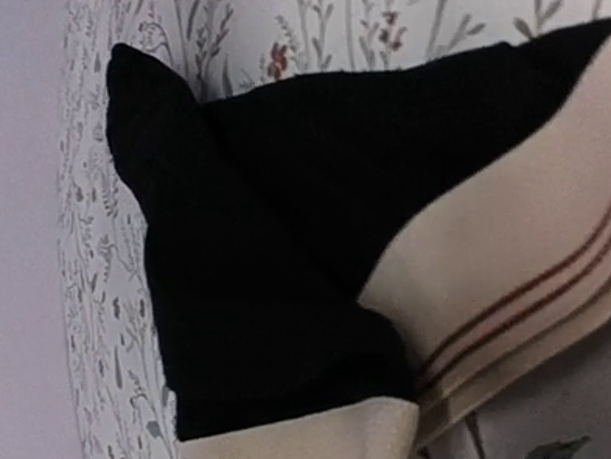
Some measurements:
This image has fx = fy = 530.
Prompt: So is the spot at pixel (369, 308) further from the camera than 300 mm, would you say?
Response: No

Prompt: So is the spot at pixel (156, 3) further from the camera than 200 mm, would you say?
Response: Yes

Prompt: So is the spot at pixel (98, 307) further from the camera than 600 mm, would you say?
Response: No

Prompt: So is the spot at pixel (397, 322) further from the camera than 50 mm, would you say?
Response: Yes

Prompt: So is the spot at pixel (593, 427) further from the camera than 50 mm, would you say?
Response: Yes

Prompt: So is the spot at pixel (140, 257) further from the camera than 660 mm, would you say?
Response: No

